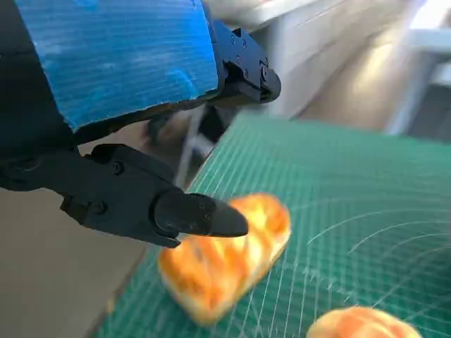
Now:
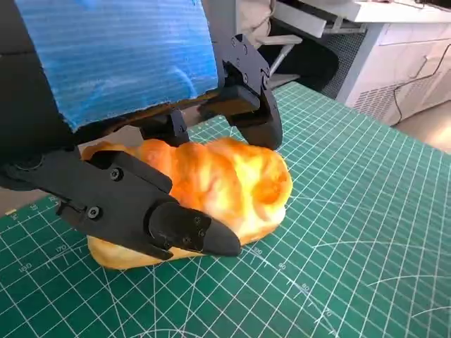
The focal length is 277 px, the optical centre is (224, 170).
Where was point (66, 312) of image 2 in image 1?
out of view
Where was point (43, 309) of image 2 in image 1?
out of view
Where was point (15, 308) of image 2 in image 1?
out of view
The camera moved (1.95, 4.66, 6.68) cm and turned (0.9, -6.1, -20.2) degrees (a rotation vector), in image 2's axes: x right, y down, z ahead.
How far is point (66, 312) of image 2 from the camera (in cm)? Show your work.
Same point in image 1: out of view, so can't triangulate
Estimated depth ≈ 11.2 cm
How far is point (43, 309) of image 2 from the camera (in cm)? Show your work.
Same point in image 1: out of view, so can't triangulate
Estimated depth ≈ 11.2 cm
